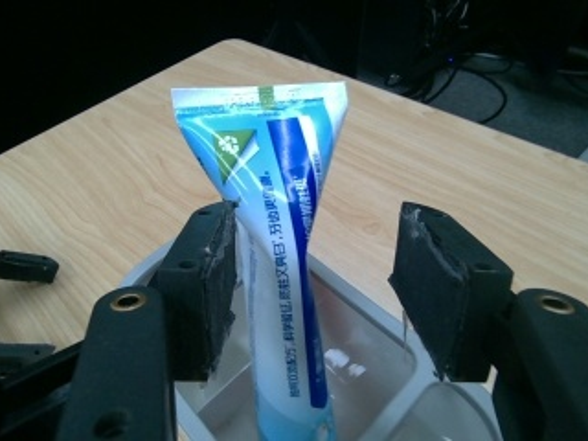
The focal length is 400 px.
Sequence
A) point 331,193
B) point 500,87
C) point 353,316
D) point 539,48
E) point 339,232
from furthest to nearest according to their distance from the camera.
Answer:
point 500,87, point 539,48, point 331,193, point 339,232, point 353,316

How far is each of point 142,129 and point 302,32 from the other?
43.25 inches

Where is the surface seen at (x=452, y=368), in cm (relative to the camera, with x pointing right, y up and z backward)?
(3.1, -2.9, -7.9)

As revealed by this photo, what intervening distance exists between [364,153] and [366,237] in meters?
0.103

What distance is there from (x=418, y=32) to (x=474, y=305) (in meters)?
1.530

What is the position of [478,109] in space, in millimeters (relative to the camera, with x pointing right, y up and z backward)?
(676, 407, -1474)

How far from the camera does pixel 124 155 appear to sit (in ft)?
1.337

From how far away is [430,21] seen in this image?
1491 millimetres

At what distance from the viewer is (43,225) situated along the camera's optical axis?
351 millimetres

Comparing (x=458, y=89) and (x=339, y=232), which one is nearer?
(x=339, y=232)

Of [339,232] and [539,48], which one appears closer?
[339,232]

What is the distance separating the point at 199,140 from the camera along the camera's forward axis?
12.0cm

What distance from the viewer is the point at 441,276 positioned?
0.263 ft

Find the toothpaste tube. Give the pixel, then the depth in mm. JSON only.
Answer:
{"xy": [285, 230], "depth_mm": 120}

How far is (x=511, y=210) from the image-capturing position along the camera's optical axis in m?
0.322

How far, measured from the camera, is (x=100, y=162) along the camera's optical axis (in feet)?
1.322

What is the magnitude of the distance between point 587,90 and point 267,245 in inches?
72.14

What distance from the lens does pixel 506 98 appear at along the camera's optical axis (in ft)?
4.923
